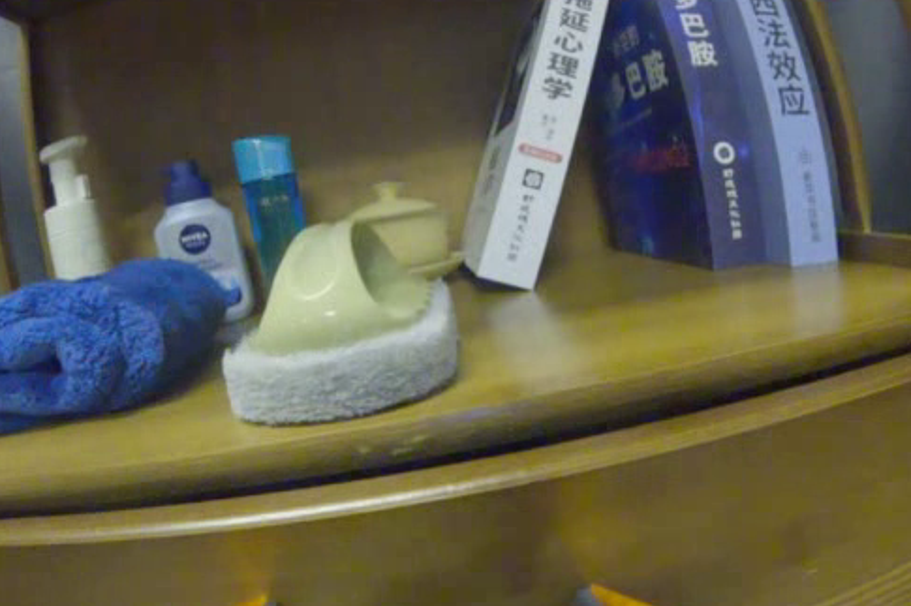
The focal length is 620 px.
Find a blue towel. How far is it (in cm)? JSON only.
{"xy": [64, 349], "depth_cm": 19.8}
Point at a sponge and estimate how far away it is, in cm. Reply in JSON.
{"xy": [331, 381], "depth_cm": 16.5}
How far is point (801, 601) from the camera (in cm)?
15.1
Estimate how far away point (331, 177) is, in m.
0.467
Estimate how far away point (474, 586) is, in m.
0.142
